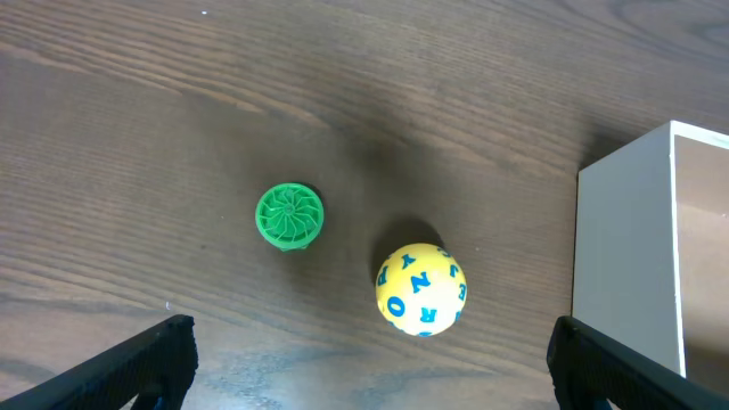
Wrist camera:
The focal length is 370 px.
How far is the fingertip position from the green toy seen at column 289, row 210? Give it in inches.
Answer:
7.9
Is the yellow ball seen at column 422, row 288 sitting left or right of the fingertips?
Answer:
right
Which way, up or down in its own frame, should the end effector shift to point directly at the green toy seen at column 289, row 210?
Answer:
down
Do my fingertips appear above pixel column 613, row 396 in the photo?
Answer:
yes
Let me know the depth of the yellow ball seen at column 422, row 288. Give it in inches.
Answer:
9.6
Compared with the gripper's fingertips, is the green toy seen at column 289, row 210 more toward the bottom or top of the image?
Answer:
top
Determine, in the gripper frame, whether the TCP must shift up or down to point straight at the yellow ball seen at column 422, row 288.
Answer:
down
